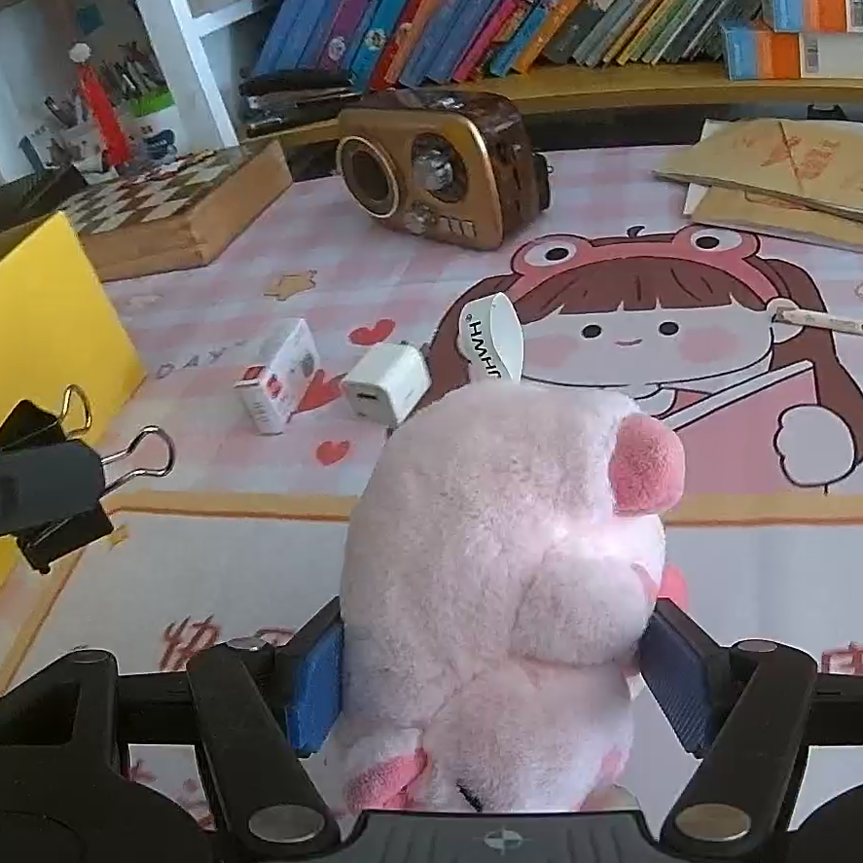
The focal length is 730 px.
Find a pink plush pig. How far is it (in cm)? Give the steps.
Position in the image: (515, 571)
Endpoints: (340, 588), (648, 622)
Size in the image = √((648 - 340)² + (622 - 588)²) = 310 px
Physical size ≈ 5.3 cm
Distance = focal length · physical size / size in the image = 730 · 5.3 / 310 = 12.5 cm
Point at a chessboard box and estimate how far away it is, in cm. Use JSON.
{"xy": [174, 202], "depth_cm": 51.0}
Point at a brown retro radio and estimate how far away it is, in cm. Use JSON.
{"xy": [444, 167], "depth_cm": 39.6}
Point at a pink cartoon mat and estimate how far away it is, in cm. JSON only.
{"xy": [720, 531], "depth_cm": 25.0}
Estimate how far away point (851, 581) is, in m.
0.22
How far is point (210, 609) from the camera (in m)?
0.27
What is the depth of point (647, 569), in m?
0.12
